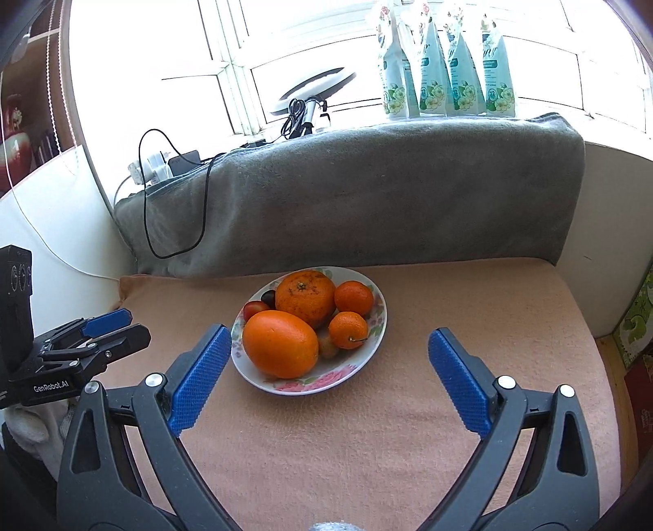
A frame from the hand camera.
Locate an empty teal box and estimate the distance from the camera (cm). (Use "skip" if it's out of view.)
skip
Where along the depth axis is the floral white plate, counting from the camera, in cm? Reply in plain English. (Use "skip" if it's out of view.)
Measured from the camera, the floral white plate is 22.5 cm away.
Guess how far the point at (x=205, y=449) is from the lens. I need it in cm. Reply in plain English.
The point at (x=205, y=449) sits 17.8 cm from the camera.
